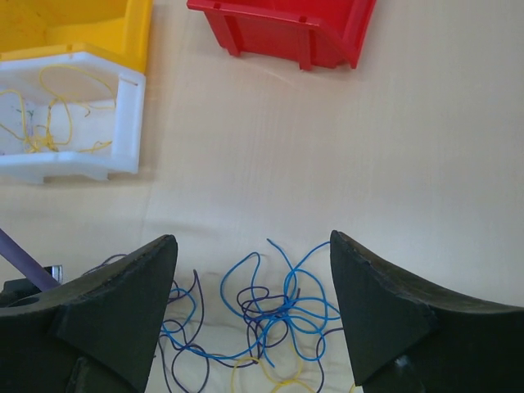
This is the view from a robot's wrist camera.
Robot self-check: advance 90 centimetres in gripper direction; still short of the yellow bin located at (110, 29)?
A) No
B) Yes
A
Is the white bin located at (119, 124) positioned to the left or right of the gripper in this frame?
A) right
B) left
B
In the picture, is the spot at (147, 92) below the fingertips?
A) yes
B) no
B
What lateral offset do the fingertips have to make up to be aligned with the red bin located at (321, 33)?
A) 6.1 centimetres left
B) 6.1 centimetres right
B
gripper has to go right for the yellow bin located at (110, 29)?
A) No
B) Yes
A
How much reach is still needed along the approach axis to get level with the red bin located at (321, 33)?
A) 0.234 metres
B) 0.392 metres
A
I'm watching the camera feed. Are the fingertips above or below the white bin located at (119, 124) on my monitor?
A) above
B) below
B
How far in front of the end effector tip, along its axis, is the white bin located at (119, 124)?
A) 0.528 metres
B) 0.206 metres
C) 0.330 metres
B
